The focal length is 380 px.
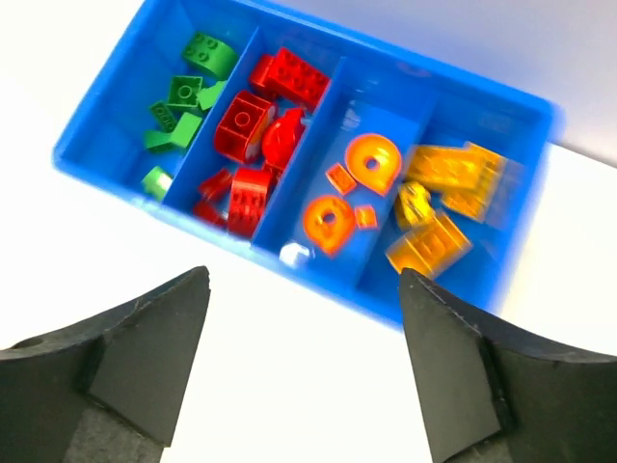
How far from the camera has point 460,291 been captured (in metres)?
0.308

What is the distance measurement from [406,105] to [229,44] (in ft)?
0.613

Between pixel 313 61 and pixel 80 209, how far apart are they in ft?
0.883

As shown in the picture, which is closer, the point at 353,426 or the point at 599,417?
the point at 599,417

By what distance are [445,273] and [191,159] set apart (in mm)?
240

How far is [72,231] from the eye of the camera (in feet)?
1.210

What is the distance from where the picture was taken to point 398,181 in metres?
0.306

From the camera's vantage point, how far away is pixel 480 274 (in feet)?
0.899

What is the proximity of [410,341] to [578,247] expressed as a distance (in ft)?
0.960

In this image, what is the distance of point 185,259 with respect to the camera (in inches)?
14.05

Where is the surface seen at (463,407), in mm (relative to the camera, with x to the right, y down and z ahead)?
(33, 40, 84)

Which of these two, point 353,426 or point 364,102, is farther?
point 364,102

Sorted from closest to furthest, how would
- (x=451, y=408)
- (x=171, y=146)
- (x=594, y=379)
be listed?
(x=594, y=379) < (x=451, y=408) < (x=171, y=146)

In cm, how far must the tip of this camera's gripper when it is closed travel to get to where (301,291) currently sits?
19.9

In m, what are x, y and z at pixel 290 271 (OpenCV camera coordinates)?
(-0.018, 0.029, 0.264)

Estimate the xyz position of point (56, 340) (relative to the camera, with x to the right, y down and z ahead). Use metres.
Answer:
(-0.054, 0.023, 0.078)

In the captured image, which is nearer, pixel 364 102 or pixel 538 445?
pixel 538 445

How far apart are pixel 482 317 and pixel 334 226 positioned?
0.249m

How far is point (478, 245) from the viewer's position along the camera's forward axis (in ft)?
1.056

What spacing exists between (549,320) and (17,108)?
0.569m

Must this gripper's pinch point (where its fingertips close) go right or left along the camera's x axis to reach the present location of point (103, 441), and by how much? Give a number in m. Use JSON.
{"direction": "left", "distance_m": 0.040}

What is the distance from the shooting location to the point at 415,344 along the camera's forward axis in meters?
0.124

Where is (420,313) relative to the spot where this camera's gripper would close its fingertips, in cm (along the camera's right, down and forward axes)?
(3.8, 0.8, -3.1)

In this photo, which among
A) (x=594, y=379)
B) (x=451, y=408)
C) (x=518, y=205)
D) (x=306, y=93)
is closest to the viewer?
(x=594, y=379)

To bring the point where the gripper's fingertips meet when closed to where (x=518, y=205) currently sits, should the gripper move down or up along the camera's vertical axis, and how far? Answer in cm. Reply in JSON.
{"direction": "up", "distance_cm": 3.5}

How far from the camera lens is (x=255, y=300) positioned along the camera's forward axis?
1.134 feet

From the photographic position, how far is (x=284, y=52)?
333 millimetres
